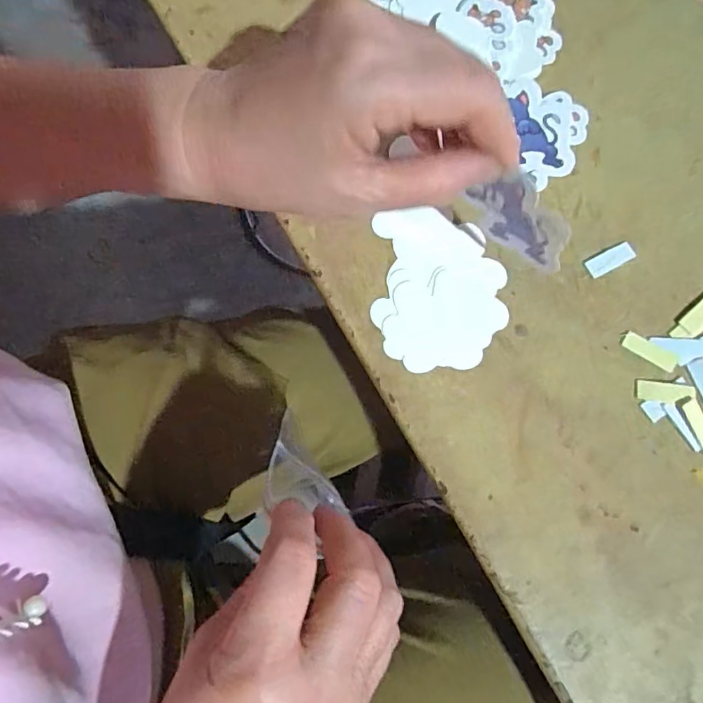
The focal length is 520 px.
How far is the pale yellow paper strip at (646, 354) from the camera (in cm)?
27.1
